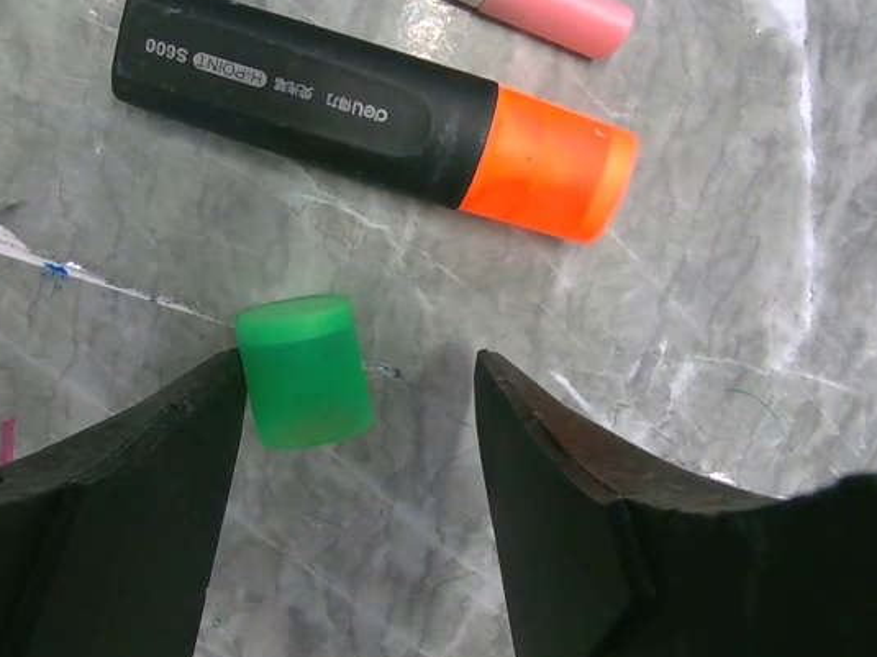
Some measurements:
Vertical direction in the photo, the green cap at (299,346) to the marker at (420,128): up.
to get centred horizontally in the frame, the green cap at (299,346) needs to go right.
